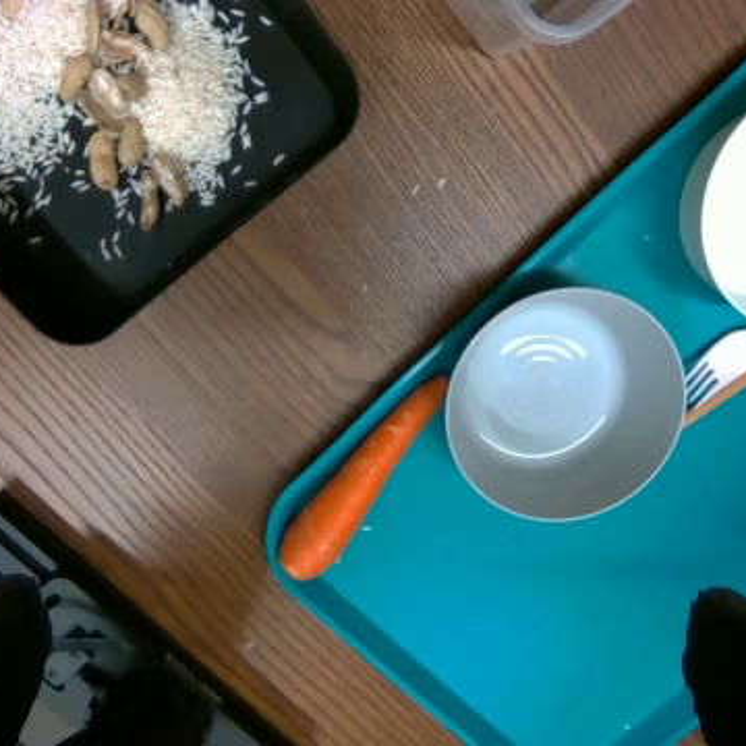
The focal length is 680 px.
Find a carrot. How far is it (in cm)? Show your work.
Position in the image: (318, 537)
Edges: (290, 576), (433, 379)
Apparent span = √((433 - 290)² + (576 - 379)²) = 243 px
Physical span ≈ 13.1 cm
Distance = focal length × physical span / apparent span = 680 × 13.1 / 243 = 36.7 cm
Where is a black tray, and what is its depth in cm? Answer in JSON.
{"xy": [79, 291], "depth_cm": 34.4}
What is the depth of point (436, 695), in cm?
41.7
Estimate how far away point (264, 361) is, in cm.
36.3
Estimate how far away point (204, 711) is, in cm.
39.1
